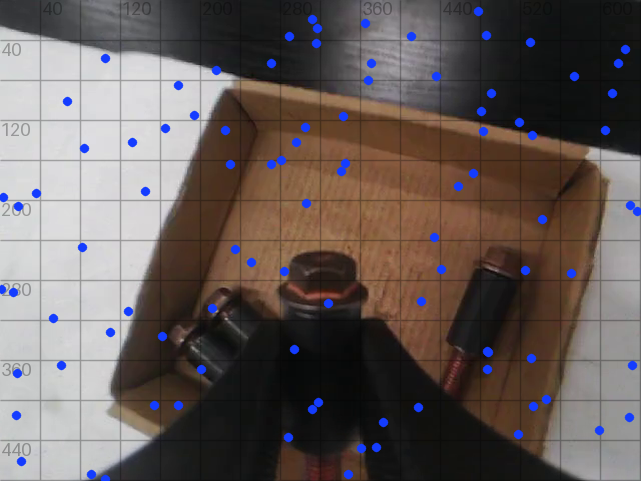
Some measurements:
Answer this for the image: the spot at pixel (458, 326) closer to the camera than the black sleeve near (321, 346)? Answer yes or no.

no

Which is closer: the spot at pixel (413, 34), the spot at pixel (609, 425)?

Closer: the spot at pixel (609, 425)

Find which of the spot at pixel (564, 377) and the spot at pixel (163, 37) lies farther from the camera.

The spot at pixel (163, 37) is the more distant one.

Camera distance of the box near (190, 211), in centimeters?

Depth: 23.1 cm.

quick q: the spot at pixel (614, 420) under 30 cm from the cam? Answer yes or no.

yes

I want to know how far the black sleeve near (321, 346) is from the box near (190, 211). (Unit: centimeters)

I get 14.4 cm.

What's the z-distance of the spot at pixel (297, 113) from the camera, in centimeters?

22.7 cm.

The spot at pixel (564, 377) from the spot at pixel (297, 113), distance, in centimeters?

About 15.9 cm apart.

